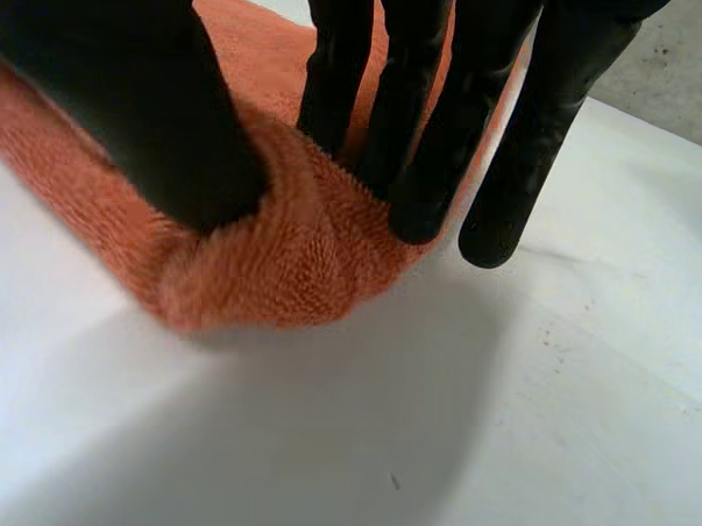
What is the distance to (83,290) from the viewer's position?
114mm

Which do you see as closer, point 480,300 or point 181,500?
point 181,500

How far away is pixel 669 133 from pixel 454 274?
1.825 feet

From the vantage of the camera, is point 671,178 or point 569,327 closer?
point 569,327

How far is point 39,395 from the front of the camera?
91mm

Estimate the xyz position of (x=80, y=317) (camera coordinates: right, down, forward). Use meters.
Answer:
(-0.064, 0.013, 0.107)

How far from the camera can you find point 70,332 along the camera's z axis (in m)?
0.104

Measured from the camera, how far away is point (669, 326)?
18.6cm

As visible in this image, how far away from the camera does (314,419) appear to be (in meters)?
0.106

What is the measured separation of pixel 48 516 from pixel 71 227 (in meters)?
0.076

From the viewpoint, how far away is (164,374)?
103mm

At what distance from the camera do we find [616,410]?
0.139 metres

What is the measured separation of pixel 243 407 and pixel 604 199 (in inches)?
10.34

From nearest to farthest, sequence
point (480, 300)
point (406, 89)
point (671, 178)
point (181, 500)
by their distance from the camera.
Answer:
point (181, 500)
point (406, 89)
point (480, 300)
point (671, 178)

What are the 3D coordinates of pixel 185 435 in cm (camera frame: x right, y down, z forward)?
(-3.4, 3.5, 9.4)

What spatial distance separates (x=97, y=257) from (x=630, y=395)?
16.5 centimetres

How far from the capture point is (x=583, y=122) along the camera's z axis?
0.443 metres

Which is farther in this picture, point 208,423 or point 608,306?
point 608,306

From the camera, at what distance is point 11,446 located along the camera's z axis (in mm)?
83

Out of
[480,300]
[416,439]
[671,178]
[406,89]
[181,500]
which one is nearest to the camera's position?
[181,500]

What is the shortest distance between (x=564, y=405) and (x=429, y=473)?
53 mm

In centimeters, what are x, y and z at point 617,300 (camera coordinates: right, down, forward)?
(11.0, 1.6, 19.0)
